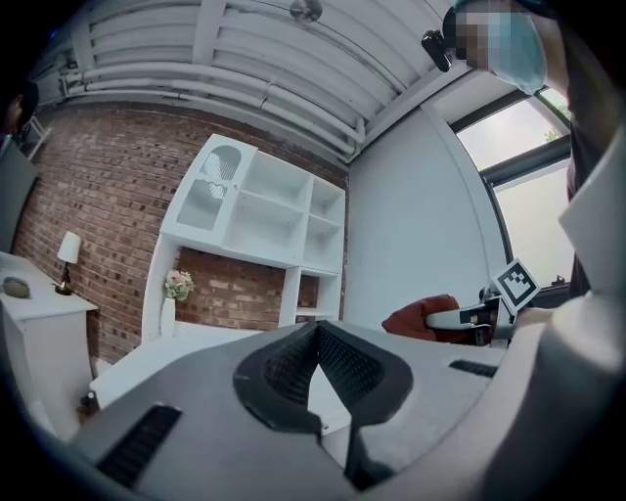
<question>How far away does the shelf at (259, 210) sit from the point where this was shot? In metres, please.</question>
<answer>Roughly 0.903 metres from the viewpoint.</answer>
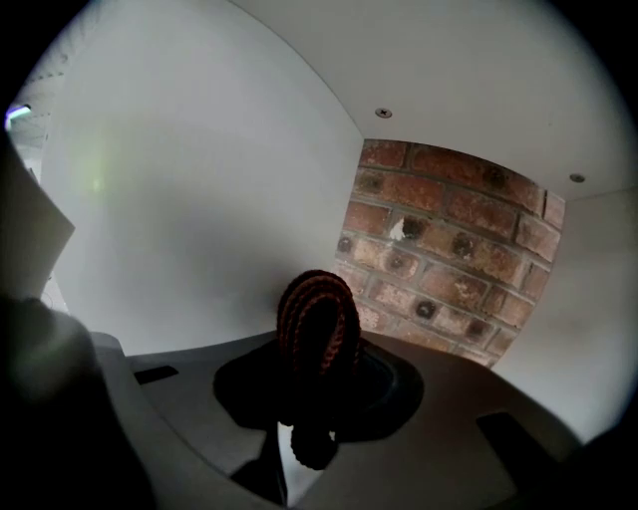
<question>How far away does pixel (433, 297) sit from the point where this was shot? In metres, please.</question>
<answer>Roughly 0.205 metres from the viewpoint.</answer>
